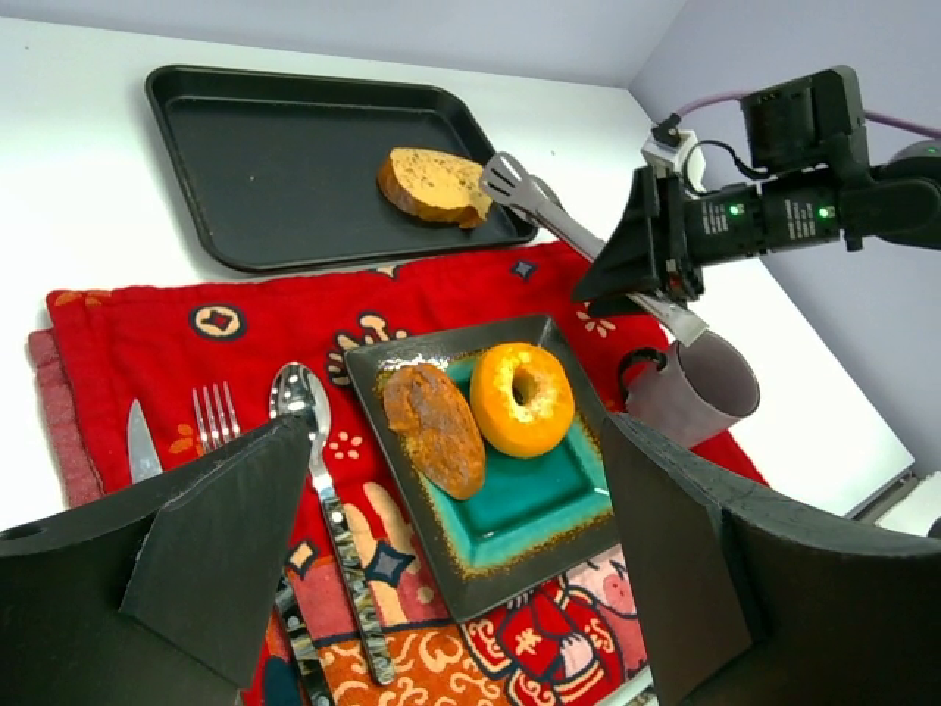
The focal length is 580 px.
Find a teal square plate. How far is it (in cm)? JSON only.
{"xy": [537, 521], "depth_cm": 42.8}
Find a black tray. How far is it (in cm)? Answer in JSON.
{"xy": [275, 153], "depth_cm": 54.0}
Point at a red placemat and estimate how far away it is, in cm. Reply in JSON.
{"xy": [566, 646], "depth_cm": 39.2}
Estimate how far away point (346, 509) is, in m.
0.379
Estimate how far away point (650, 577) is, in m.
0.110
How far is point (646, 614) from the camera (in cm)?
11.3
